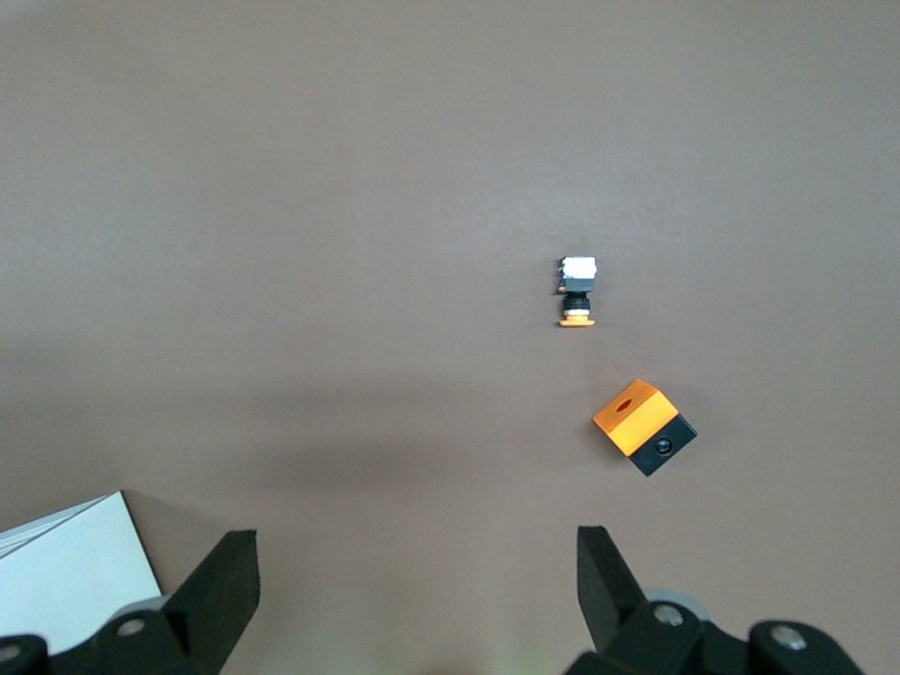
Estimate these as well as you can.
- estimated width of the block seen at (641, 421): 9.1 centimetres
